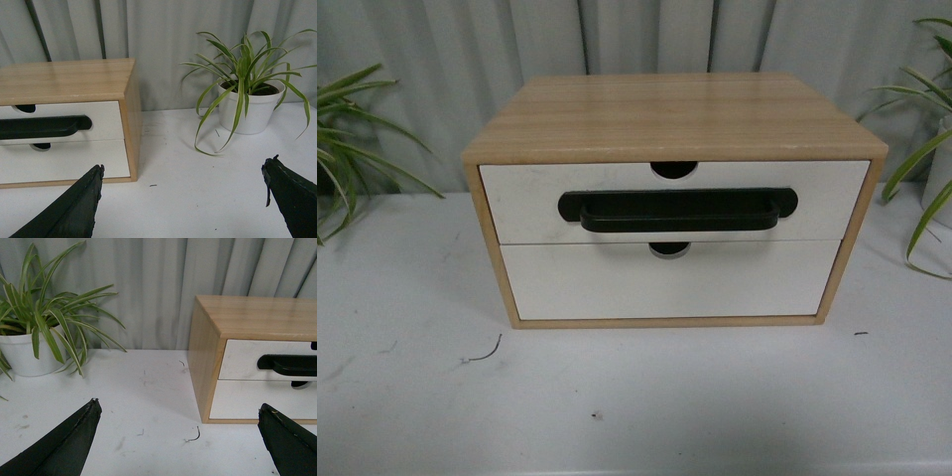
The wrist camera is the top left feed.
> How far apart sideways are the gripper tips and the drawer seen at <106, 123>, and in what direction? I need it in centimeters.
10.1 centimeters left or so.
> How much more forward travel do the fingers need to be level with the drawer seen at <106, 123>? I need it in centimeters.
22.6 centimeters more.
